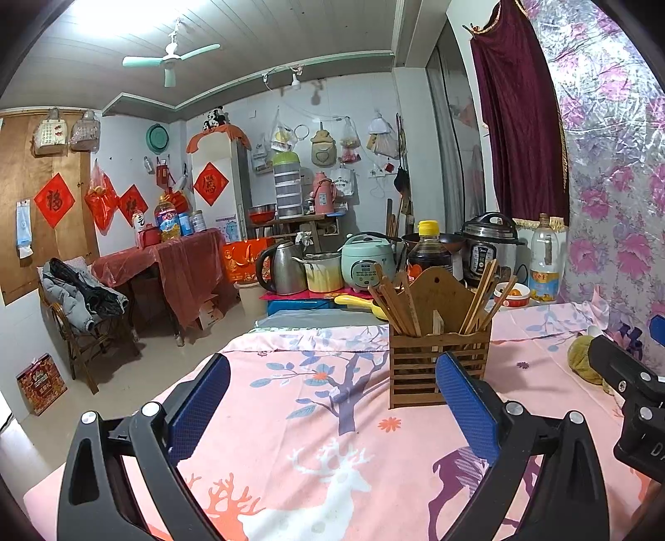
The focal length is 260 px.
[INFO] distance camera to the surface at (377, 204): 8 feet
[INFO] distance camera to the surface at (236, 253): 7 feet
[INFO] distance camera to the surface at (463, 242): 3 feet
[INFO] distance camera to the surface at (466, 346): 1 foot
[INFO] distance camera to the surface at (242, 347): 2 feet
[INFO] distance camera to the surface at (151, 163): 7 feet
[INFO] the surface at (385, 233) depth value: 8 feet
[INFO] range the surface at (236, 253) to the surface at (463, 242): 6 feet
